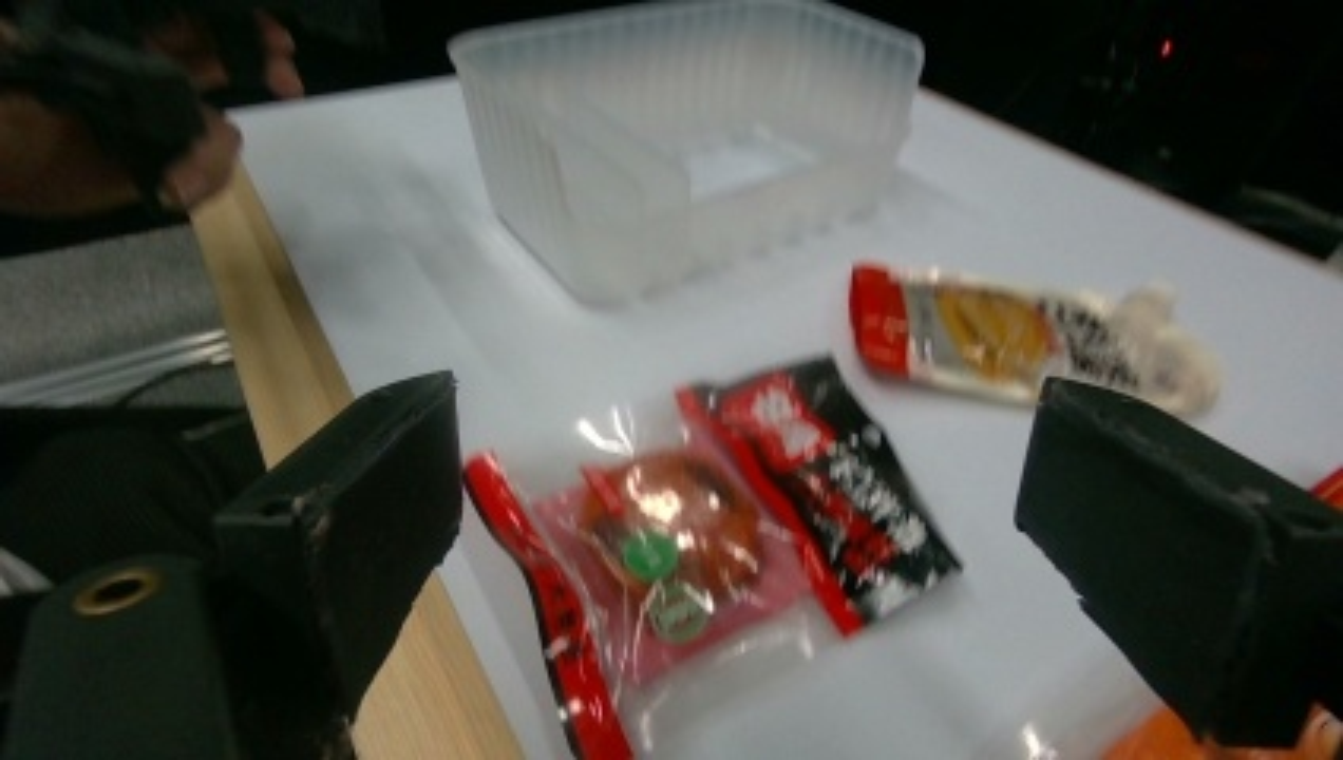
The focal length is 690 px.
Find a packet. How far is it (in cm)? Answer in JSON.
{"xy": [958, 334], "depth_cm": 31.0}
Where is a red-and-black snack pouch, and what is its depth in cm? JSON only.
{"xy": [812, 451], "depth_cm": 26.4}
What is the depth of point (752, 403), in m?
0.28
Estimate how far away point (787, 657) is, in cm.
21.8
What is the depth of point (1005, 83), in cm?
146.9
